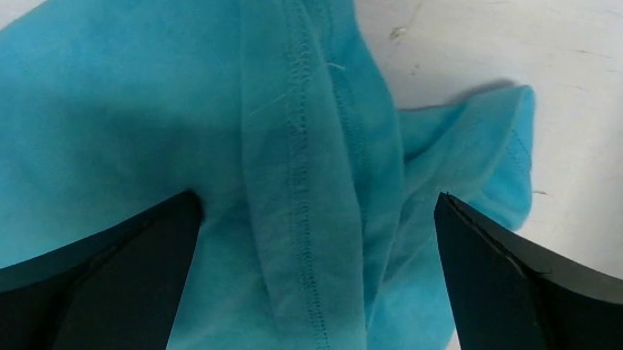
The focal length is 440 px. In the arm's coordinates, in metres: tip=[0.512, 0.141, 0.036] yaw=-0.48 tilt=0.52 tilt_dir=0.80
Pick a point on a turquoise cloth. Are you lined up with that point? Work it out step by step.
Turquoise cloth: pixel (204, 64)
Where the gripper would land: (316, 203)
Gap right in the picture ≈ -0.033 m
Gap up in the picture ≈ 0.047 m
Picture right, in the arm's axes = (cos(yaw), sin(yaw)) = (cos(-0.48), sin(-0.48)) = (0.887, -0.462)
Picture up, in the arm's axes = (-sin(yaw), cos(yaw)) = (0.462, 0.887)
Move = gap right · picture right + gap up · picture up = -0.033 · (0.887, -0.462) + 0.047 · (0.462, 0.887) = (-0.008, 0.057) m
Target = tip + move = (0.512, 0.141) + (-0.008, 0.057) = (0.504, 0.198) m
Length of the move = √((-0.008)² + 0.057²) = 0.058 m
Lined up (within 0.02 m)? 0.058 ≥ 0.02, so no
